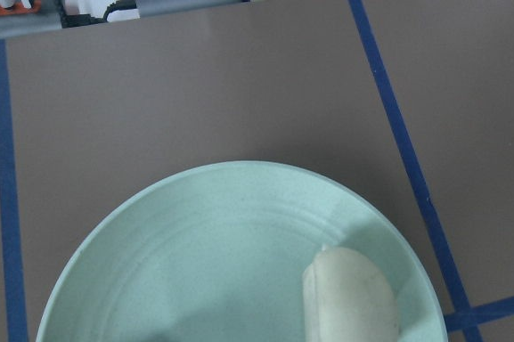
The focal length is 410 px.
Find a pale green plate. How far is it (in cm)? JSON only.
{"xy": [192, 267], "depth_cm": 22.8}
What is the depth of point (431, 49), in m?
0.289
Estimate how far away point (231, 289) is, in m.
0.227
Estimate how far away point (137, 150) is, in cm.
25.0
